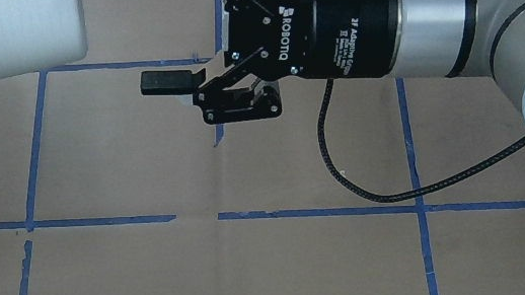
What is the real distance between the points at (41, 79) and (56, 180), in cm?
16.6
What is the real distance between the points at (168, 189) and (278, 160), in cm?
14.5
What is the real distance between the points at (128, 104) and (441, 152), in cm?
41.5
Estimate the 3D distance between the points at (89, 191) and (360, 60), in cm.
50.8
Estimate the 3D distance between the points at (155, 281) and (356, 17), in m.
0.47
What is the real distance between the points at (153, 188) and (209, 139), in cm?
10.1
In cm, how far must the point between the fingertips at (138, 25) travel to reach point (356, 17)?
14.8
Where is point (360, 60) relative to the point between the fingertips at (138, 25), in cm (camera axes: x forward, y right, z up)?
-2.0, 15.0, -2.9
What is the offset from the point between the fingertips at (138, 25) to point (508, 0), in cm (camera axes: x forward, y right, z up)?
-4.3, 23.8, 0.4
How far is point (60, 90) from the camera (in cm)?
97.4
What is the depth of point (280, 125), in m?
0.94
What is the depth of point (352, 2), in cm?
45.3
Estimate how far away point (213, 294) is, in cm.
84.0
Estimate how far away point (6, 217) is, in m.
0.90
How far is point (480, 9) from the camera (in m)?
0.45
